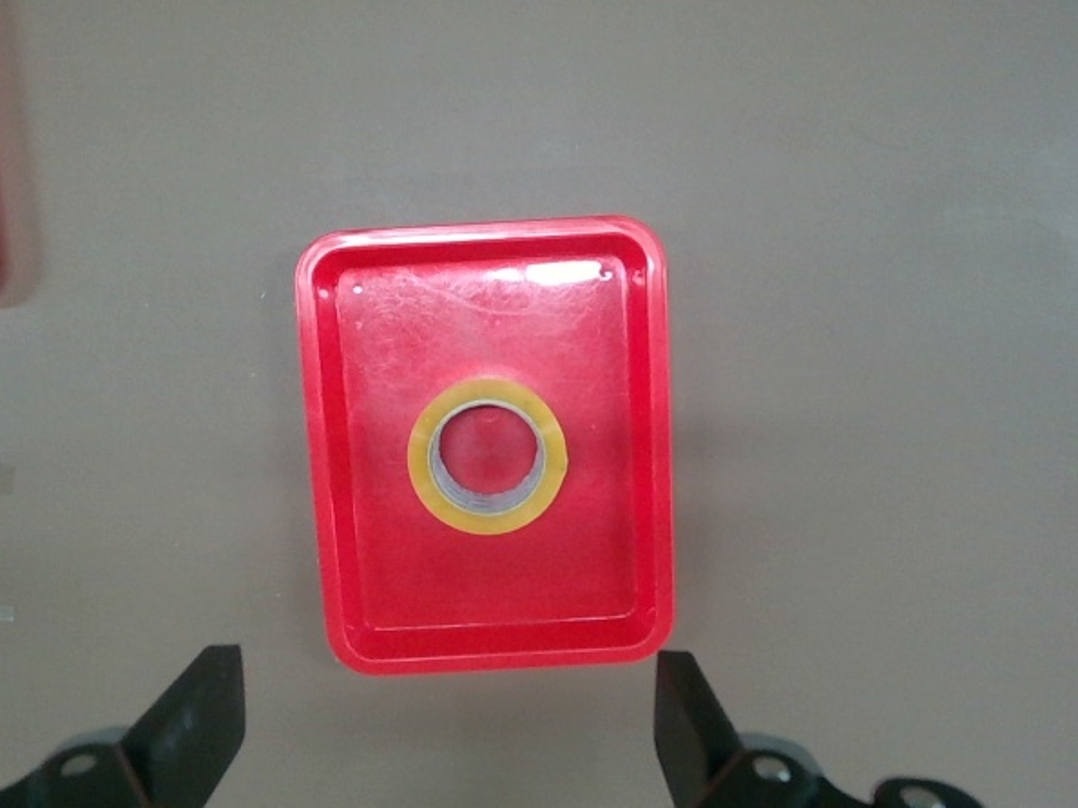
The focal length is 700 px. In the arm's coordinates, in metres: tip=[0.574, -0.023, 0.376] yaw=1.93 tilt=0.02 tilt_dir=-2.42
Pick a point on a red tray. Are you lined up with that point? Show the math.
Red tray: pixel (325, 519)
Where the gripper would land: (488, 444)
Offset right in the picture ≈ -0.122 m
Offset up in the picture ≈ -0.051 m
Picture right, in the arm's axes = (cos(yaw), sin(yaw)) = (cos(1.93), sin(1.93)) = (-0.352, 0.936)
Picture up, in the arm's axes = (-sin(yaw), cos(yaw)) = (-0.936, -0.352)
Move = offset right × picture right + offset up × picture up = -0.122 × (-0.352, 0.936) + (-0.051) × (-0.936, -0.352) = (0.091, -0.096) m
New position = tip + move = (0.574, -0.023) + (0.091, -0.096) = (0.665, -0.119) m
Distance to move = √(0.091² + (-0.096)²) = 0.132 m
Lined up (within 0.02 m)? 0.132 ≥ 0.02, so no
